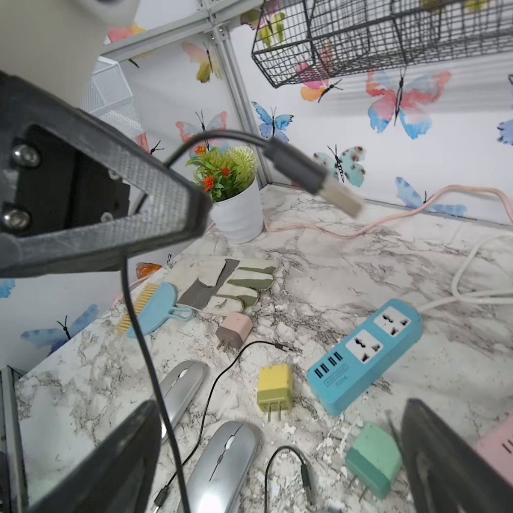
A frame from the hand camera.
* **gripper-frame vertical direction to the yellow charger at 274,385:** Down.
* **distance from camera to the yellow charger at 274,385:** 352 millimeters.
